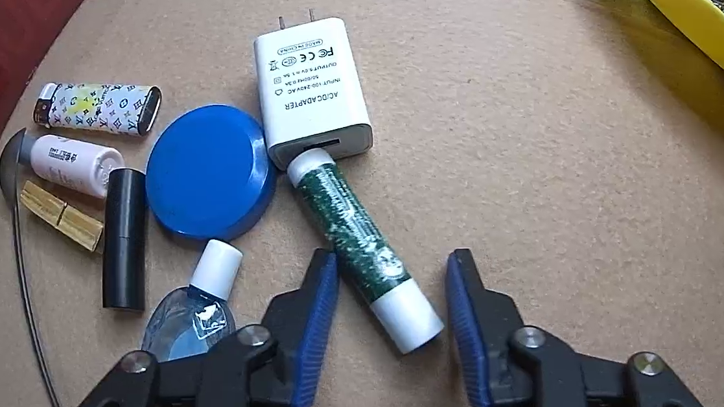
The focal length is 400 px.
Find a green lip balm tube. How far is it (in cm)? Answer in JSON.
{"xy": [394, 296], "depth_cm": 10.9}
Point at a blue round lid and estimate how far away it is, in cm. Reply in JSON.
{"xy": [210, 176], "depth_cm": 12.3}
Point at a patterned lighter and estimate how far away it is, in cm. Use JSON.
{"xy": [116, 109], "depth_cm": 13.8}
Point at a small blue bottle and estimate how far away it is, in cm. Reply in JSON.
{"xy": [192, 317], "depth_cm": 10.5}
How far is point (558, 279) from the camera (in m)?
0.123
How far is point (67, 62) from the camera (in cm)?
16.3
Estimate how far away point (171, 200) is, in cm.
12.0
